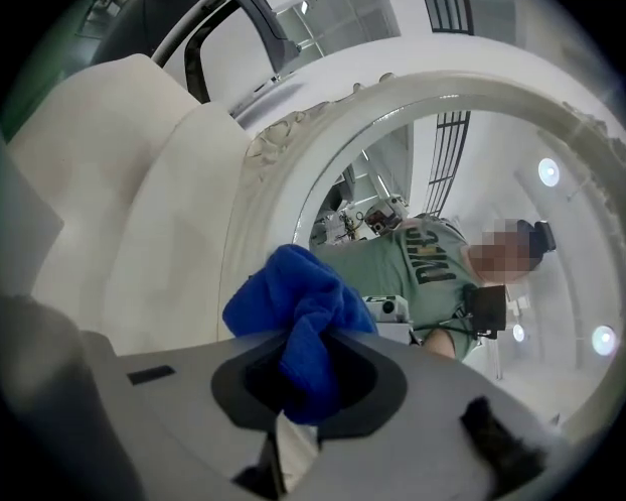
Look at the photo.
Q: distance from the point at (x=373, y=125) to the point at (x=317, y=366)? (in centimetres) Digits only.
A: 26.2
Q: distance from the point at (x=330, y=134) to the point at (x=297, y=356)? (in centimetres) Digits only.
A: 21.0
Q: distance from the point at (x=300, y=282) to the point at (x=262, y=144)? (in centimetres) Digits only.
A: 22.5
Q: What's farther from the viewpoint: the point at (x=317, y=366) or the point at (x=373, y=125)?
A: point at (x=373, y=125)
